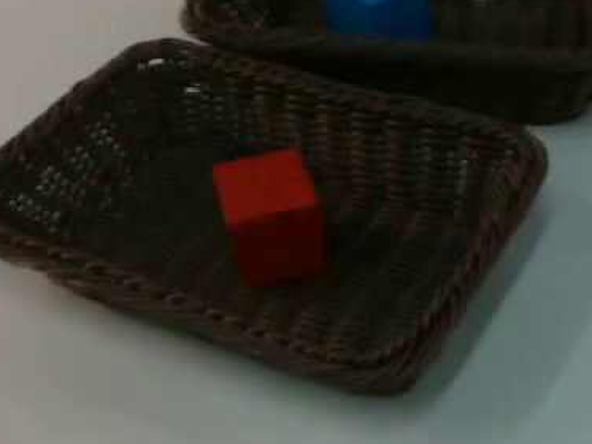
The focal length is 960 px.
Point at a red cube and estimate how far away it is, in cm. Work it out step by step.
Location: (270, 202)
Edge pixels: (257, 155), (290, 278)
Apparent size = √((290 - 257)² + (278 - 155)²) = 127 px
Physical size ≈ 6.8 cm
Distance = focal length × physical size / apparent size = 960 × 6.8 / 127 = 51.4 cm
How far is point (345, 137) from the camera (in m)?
0.576
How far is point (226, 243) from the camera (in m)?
0.562
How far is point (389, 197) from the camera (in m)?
0.578
